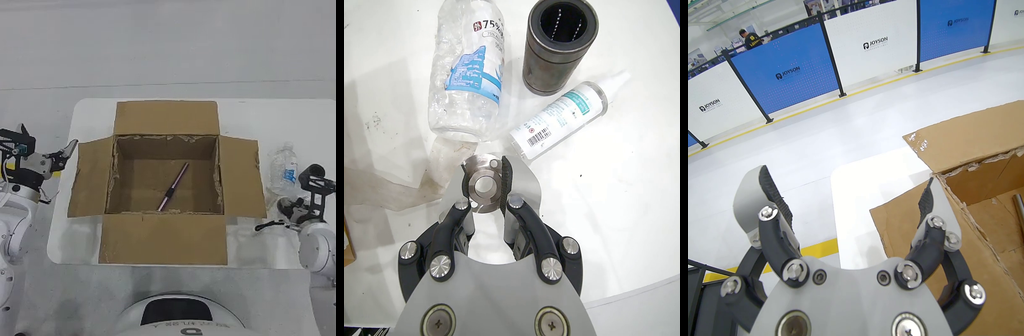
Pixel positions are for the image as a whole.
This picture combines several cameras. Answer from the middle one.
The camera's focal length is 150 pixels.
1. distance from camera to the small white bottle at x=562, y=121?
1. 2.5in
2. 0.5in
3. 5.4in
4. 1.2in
3
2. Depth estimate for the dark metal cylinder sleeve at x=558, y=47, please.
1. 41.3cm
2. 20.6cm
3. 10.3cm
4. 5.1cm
3
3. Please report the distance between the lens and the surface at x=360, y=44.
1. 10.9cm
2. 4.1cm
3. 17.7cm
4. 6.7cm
3
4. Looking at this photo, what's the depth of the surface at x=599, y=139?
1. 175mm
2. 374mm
1
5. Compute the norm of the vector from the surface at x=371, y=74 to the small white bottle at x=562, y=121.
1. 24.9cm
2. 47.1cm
1
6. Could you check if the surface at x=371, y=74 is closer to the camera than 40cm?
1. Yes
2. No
1
